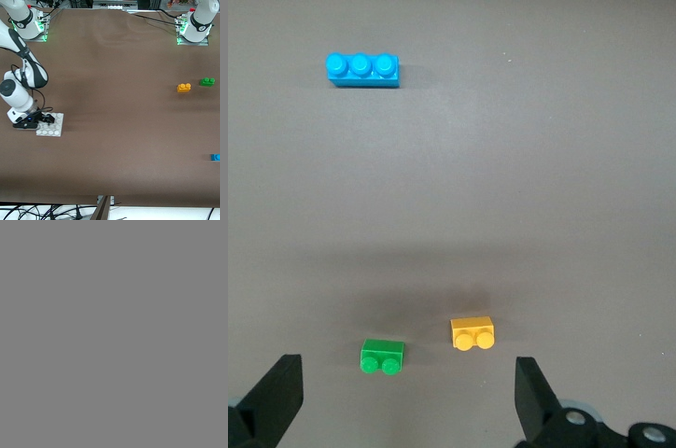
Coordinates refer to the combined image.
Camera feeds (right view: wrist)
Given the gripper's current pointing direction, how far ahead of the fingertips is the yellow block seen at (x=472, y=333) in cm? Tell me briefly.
Roughly 36.9 cm.
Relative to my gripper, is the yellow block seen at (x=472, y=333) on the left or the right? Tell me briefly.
Pretty sure it's right.
